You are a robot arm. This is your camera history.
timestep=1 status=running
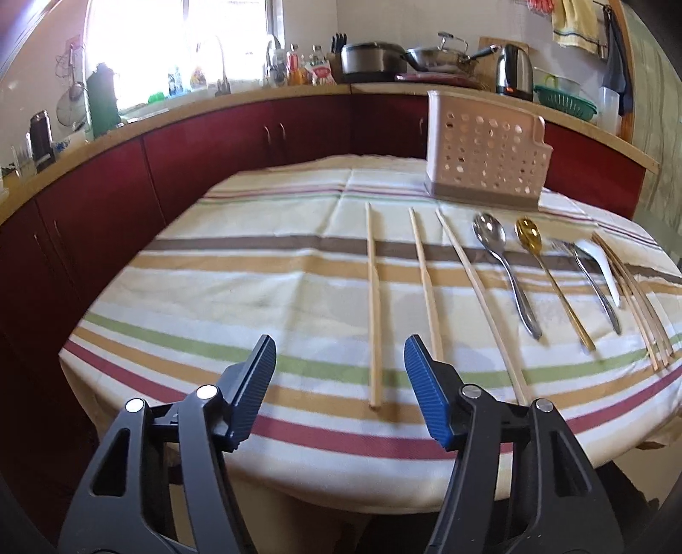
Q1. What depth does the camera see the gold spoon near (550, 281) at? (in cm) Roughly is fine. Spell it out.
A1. Nineteen centimetres

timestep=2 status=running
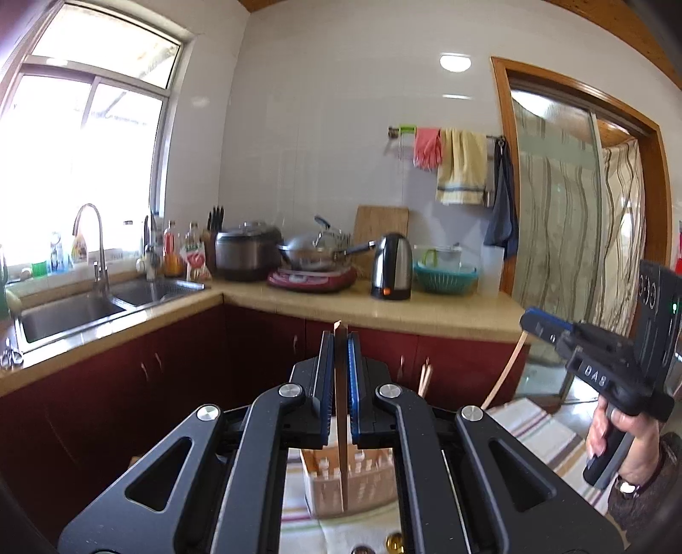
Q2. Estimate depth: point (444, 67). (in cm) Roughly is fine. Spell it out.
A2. One hundred centimetres

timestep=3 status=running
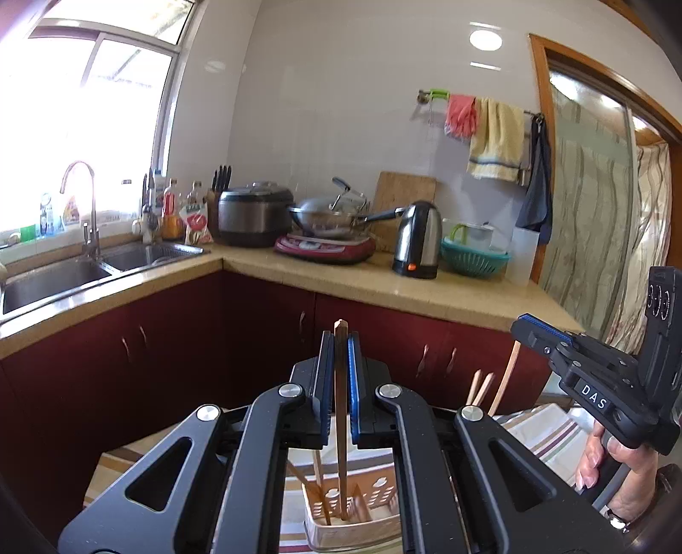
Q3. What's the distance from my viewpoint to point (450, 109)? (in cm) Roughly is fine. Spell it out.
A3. Eighty-three centimetres

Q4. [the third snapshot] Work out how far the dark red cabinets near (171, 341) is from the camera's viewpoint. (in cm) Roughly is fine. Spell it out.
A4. Sixty-four centimetres

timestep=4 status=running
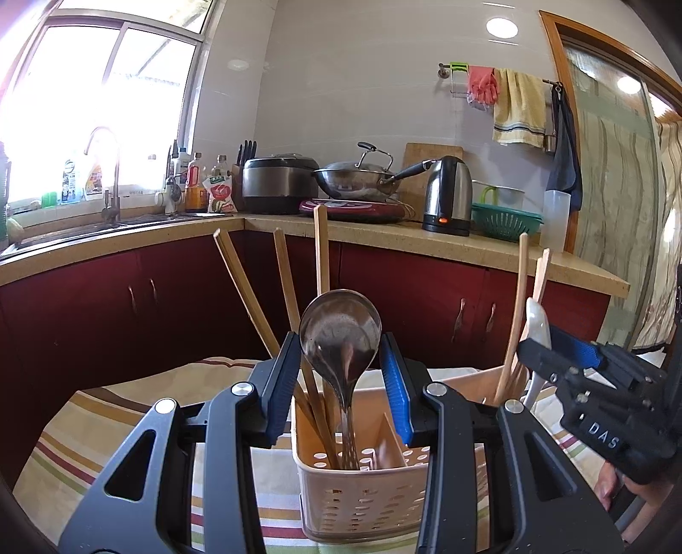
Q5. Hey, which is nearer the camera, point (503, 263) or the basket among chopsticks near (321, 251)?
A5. The basket among chopsticks near (321, 251)

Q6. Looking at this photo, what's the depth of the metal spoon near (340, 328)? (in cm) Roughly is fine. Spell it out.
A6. Eleven centimetres

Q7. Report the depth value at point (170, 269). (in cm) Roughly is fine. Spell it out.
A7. Fifty-eight centimetres

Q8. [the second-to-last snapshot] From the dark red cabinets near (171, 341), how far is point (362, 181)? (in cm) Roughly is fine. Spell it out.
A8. One hundred two centimetres

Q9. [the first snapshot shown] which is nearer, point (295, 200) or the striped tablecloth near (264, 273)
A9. The striped tablecloth near (264, 273)

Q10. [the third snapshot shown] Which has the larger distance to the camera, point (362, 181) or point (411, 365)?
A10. Point (362, 181)

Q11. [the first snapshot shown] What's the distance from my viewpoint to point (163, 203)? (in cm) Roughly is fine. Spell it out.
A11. Fifty-six centimetres

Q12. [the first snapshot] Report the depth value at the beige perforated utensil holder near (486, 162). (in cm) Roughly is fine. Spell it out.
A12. Twenty-eight centimetres

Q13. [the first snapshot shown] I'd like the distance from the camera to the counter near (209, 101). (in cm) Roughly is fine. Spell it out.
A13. Fifty-one centimetres

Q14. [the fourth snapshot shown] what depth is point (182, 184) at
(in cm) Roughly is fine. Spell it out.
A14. Ninety-six centimetres

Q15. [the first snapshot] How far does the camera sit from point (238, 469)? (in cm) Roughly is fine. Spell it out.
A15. Ten centimetres

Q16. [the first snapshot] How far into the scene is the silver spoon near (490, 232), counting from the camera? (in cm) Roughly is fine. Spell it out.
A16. Twenty-three centimetres

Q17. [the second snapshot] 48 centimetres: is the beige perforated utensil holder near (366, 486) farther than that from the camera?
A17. No

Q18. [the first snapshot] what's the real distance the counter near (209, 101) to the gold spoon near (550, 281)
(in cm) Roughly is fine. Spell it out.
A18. Seventy-eight centimetres

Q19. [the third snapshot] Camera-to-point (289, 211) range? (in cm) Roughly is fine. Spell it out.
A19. Ninety centimetres

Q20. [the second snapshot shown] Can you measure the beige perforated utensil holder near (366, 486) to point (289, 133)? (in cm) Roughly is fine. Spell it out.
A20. One hundred fifty-eight centimetres

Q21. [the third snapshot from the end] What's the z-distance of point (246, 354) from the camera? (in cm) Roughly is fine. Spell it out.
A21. Ninety-five centimetres

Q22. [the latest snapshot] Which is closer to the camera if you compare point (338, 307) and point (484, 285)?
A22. Point (338, 307)

